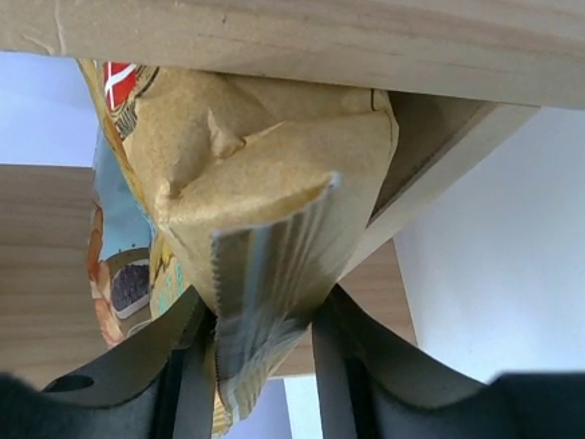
Input: From the camera, how far is pixel 269,246? A rough figure will do. Spell it out.
Output: nine centimetres
Input: How far off is pixel 185,6 from whoever took this picture? A rough figure will do. Spell it out.
Output: eight centimetres
Input: Camera-to-pixel 200,344 range? A rough figure will do. Spell it out.
Output: ten centimetres
Input: dist pixel 450,10 to pixel 185,6? A rough figure will do. Spell it out.
Output: five centimetres
Input: Tell me if pixel 348,35 is farther away than pixel 491,174.
Output: no
Input: Guess how far pixel 161,75 is from the lens. A rough figure will do. Spell it out.
Output: nine centimetres
Input: Depth of pixel 450,10 from the viewer? A rough figure will do. Spell it out.
Output: ten centimetres
